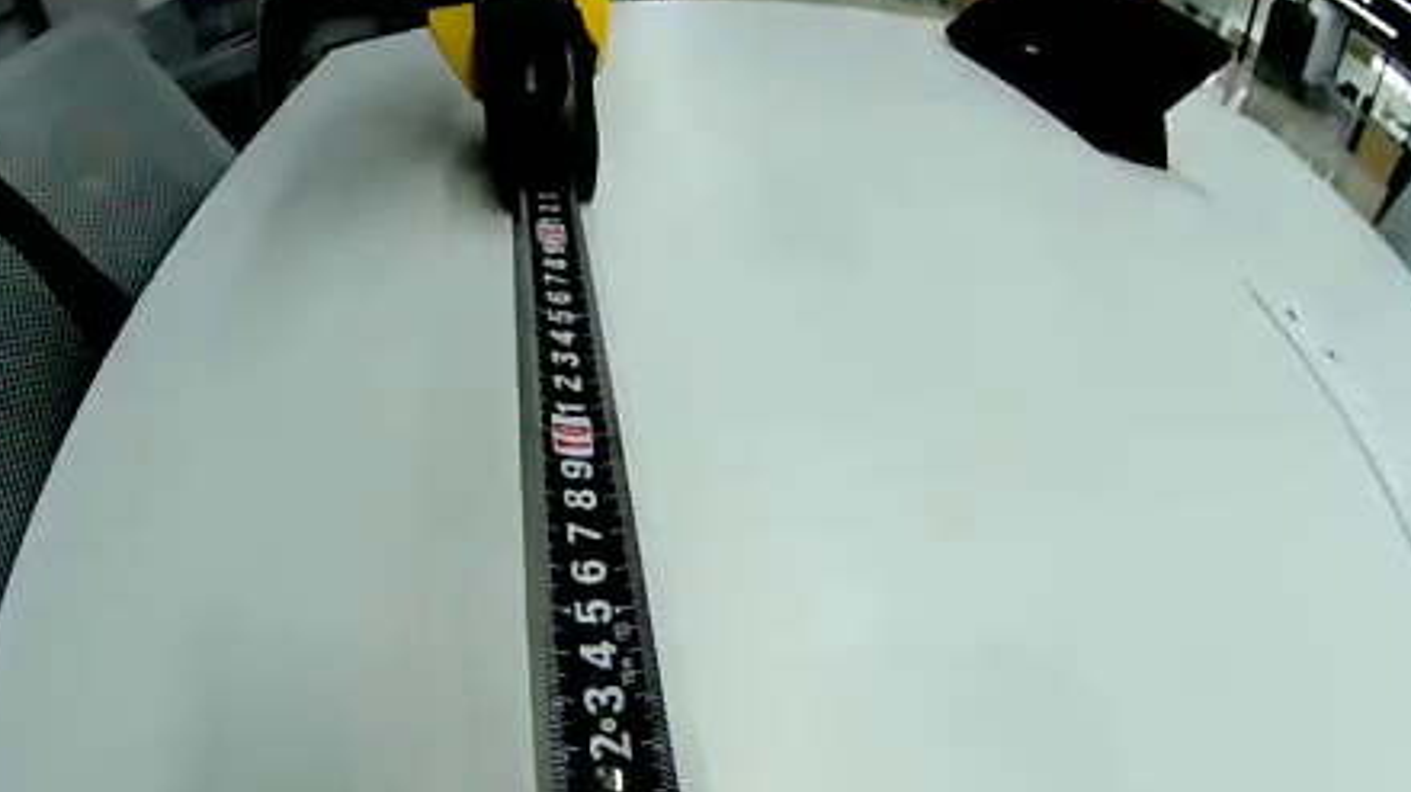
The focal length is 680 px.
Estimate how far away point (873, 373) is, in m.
0.200
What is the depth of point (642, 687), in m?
0.138
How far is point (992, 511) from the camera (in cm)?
16.9
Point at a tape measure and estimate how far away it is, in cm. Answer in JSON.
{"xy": [610, 777], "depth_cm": 12.1}
